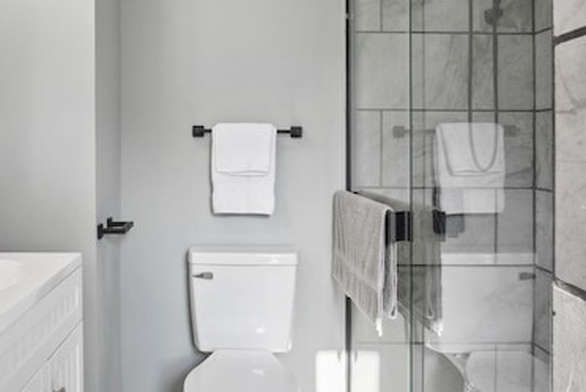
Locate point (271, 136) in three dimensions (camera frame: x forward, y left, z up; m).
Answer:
(2.15, 0.09, 0.24)

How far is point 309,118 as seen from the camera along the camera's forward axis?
7.37ft

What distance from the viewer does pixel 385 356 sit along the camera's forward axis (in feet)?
6.15

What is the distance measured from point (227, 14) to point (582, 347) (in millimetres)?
1907

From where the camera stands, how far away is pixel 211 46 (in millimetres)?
2173

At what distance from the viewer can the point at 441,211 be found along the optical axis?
4.60ft

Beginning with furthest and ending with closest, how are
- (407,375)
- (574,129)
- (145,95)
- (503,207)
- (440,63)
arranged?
1. (145,95)
2. (407,375)
3. (440,63)
4. (503,207)
5. (574,129)

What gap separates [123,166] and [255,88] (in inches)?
25.4

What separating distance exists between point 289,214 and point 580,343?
1711mm

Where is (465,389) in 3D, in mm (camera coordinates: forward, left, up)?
(1253, -363, -414)

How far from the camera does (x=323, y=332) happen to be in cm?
233

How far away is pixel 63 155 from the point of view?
5.63 feet

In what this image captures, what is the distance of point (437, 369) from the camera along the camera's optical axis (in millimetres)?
1418

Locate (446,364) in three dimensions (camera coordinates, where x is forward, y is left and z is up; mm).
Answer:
(1362, -354, -395)

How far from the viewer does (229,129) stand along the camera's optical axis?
2132mm

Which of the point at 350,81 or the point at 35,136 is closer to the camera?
the point at 35,136

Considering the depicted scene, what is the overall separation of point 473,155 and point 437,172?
208 mm

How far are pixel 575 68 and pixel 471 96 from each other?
2.10 ft

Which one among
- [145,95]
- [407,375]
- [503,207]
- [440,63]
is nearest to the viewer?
[503,207]

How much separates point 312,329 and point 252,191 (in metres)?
0.64

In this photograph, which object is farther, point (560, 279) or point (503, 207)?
point (503, 207)

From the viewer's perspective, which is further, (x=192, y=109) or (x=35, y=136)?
(x=192, y=109)

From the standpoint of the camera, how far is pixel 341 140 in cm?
227
